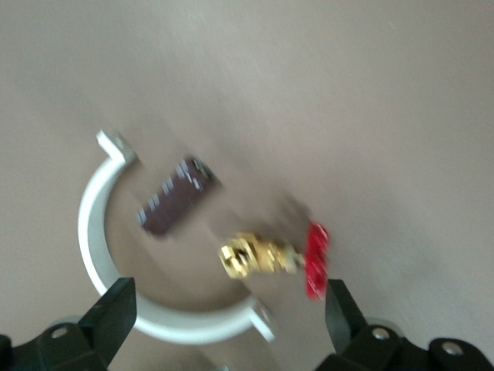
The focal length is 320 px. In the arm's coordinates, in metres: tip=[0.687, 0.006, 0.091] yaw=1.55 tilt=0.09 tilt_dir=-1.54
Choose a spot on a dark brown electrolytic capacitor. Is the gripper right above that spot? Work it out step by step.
Dark brown electrolytic capacitor: at (186, 187)
Spot straight below the gripper: (244, 253)
Error right in the picture: about -0.043 m
Error up in the picture: about 0.046 m
Picture right, in the arm's axes = (cos(yaw), sin(yaw)) = (cos(1.55), sin(1.55)) = (0.021, 1.000)
Picture up, in the arm's axes = (-sin(yaw), cos(yaw)) = (-1.000, 0.021)
Move = error right * picture right + error up * picture up = -0.043 * (0.021, 1.000) + 0.046 * (-1.000, 0.021) = (-0.047, -0.042) m
New position = tip + move = (0.687, 0.006) + (-0.047, -0.042) = (0.640, -0.036) m
Length of the move = sqrt((-0.047)^2 + (-0.042)^2) = 0.063 m
Lined up (within 0.02 m)? 0.063 >= 0.02, so no
